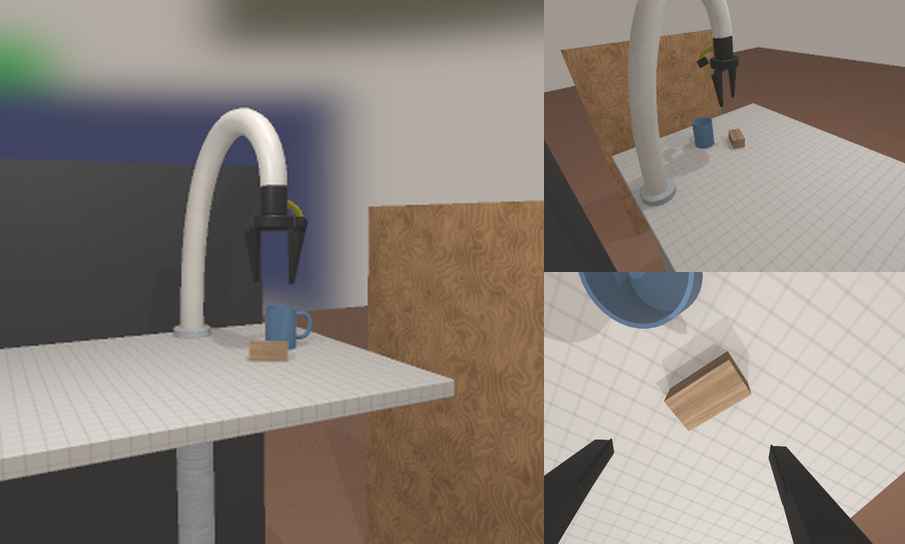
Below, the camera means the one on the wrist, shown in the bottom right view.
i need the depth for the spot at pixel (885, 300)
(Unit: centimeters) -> 23.8 centimeters
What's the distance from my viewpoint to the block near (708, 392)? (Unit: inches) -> 9.4 inches
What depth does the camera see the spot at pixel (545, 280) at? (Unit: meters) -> 0.225 meters
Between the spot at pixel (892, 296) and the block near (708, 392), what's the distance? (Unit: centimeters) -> 19.5 centimeters
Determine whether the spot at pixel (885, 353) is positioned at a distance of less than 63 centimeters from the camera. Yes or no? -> Yes
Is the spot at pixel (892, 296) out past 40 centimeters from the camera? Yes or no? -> No
